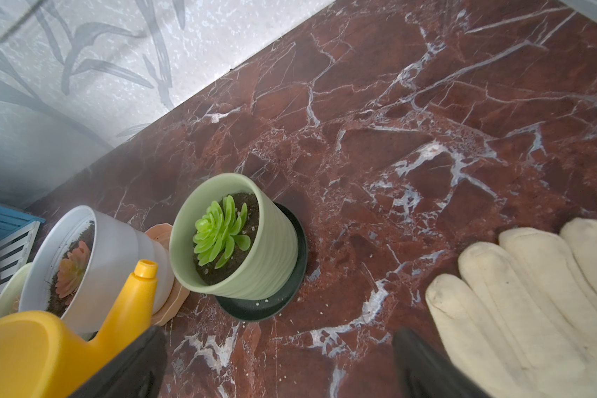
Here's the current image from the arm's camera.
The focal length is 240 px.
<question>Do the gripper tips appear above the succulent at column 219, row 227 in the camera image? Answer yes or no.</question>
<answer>No.</answer>
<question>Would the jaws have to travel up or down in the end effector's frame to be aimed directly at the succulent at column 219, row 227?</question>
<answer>In the gripper's own frame, the vertical direction toward the succulent at column 219, row 227 is down.</answer>
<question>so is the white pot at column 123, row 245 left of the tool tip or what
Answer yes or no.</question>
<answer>Yes.</answer>
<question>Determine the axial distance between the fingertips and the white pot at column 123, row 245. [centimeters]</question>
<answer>14.5 centimeters along the approach axis.</answer>
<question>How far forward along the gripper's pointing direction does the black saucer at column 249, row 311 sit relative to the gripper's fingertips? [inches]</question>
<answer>The black saucer at column 249, row 311: 4.7 inches.</answer>
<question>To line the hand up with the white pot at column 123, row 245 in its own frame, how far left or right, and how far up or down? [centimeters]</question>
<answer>In the gripper's own frame, pointing the fingers straight at the white pot at column 123, row 245 calls for a shift of 16.9 centimeters left and 6.7 centimeters down.</answer>
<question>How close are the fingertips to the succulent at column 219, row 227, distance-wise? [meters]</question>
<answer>0.133 meters away.</answer>
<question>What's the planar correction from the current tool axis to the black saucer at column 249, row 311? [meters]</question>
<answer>Move the gripper 0.033 meters left and 0.129 meters down.</answer>
